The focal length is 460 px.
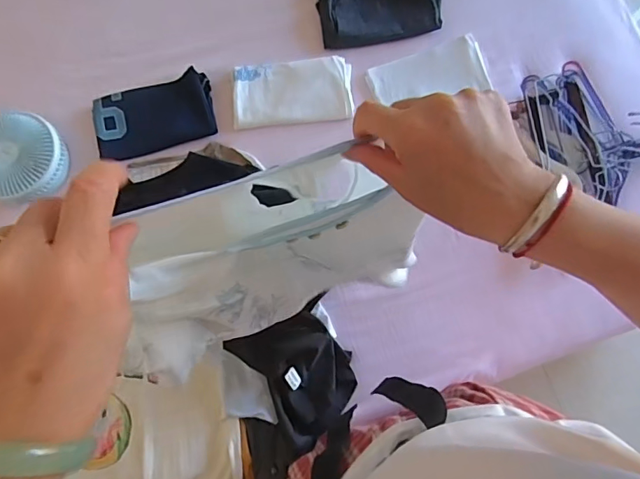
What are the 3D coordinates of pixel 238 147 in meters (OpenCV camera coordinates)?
(-0.168, -0.191, 0.970)

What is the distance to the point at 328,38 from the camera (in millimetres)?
1004

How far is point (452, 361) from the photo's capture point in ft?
2.82

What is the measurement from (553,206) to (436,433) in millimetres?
195

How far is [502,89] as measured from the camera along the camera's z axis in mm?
964

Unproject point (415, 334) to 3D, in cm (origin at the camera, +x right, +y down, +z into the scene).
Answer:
(18.4, 18.2, 86.5)

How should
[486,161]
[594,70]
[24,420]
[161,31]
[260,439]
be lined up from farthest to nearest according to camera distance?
[161,31] → [594,70] → [260,439] → [486,161] → [24,420]

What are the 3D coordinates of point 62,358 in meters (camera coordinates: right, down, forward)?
(-0.104, 0.048, 0.195)

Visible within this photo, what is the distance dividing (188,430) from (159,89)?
674 mm

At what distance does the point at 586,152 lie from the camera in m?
0.87

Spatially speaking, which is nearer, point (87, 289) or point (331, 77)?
point (87, 289)

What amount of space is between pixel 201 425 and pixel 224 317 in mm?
441

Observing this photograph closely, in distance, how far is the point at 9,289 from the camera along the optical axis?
0.607ft

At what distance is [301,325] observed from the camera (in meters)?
0.82

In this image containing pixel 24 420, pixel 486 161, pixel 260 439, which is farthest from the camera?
pixel 260 439

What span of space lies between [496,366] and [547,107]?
0.53 metres

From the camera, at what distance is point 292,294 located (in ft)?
2.54

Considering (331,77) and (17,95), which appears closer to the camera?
(331,77)

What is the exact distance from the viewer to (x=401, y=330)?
0.87m

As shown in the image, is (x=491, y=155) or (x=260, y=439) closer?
(x=491, y=155)

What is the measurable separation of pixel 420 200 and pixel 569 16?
97.8cm

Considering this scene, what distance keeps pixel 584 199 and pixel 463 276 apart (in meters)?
0.60

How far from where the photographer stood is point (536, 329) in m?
0.84
